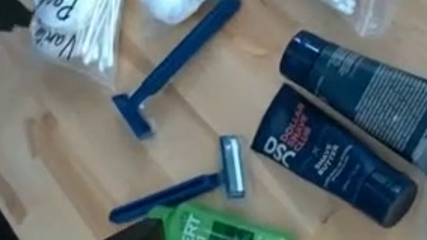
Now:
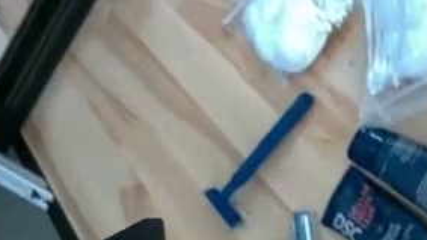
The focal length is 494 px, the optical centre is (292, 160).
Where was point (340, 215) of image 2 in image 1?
[272, 138]
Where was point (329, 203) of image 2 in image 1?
[260, 126]
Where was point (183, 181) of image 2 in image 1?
[96, 107]
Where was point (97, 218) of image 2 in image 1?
out of view
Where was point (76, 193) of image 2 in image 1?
out of view
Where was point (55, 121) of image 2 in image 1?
out of view
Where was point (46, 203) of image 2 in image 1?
out of view
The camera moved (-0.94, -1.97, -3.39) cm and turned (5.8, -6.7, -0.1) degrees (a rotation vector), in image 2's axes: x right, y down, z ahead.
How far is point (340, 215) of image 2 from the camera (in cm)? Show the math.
Same point in image 1: (272, 138)
Lens distortion: small
Corrected for the turn = (272, 138) rotated by (-5.8, 6.7, 0.1) degrees = (330, 188)
Disparity in y = 188 − 215 = -27 px
Pixels from centre = 188 − 160 = 28 px
Depth = (focal length × move down − pixels from centre × move ahead) ÷ disparity = (494 × (-1.97) − 28 × (-3.39)) ÷ (-27) = (-973.18 − (-94.92)) ÷ (-27) = -878.26 ÷ (-27) = 32.5 cm
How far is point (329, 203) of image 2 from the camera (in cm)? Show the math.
Same point in image 1: (260, 126)
Lens distortion: small
Corrected for the turn = (260, 126) rotated by (-5.8, 6.7, 0.1) degrees = (318, 176)
Disparity in y = 176 − 203 = -27 px
Pixels from centre = 176 − 160 = 16 px
Depth = (focal length × move down − pixels from centre × move ahead) ÷ disparity = (494 × (-1.97) − 16 × (-3.39)) ÷ (-27) = (-973.18 − (-54.24)) ÷ (-27) = -918.94 ÷ (-27) = 34.0 cm
